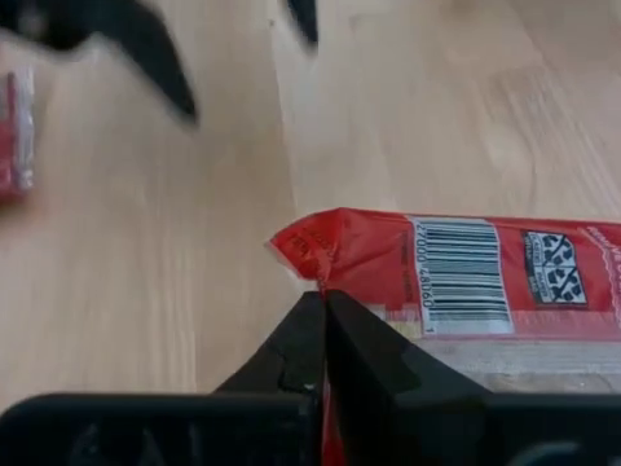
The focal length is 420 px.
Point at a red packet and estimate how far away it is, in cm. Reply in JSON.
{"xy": [514, 278], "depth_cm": 12.5}
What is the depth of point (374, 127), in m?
0.211
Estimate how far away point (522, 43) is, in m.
0.225
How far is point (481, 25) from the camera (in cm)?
23.5
